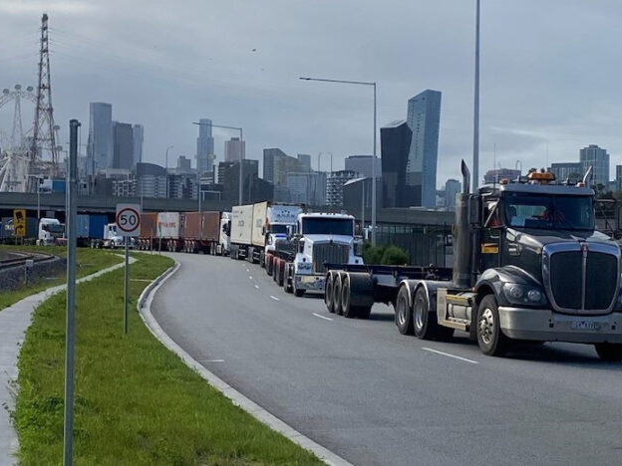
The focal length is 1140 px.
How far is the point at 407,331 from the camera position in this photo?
939 inches

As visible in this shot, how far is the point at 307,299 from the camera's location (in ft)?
125

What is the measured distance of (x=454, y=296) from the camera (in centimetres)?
2115

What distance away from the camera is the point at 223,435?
10336 millimetres

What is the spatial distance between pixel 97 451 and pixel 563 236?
471 inches

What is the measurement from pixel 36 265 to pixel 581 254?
49.1 meters

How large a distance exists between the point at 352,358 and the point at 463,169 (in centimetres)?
424

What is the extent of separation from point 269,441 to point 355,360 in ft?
27.5

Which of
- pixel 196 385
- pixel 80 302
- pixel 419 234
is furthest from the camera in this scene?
pixel 419 234

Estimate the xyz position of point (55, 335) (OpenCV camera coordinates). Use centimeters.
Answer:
(-444, 178, 2026)

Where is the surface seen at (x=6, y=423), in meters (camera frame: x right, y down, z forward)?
(-2.80, 1.76, 10.77)

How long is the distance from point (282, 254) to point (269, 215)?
9.31 m

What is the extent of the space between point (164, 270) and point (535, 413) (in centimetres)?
4470

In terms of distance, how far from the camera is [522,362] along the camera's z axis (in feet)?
60.8

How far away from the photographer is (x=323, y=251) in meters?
39.0

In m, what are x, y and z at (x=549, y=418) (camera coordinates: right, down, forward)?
(2.62, 2.05, 12.43)

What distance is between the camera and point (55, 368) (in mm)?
15394

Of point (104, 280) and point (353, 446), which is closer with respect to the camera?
point (353, 446)

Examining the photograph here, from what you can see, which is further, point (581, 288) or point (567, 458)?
point (581, 288)

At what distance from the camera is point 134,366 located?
50.6ft

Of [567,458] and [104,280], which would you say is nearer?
[567,458]

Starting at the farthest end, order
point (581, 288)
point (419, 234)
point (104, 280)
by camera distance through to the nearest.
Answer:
point (419, 234)
point (104, 280)
point (581, 288)

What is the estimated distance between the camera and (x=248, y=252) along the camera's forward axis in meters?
70.9
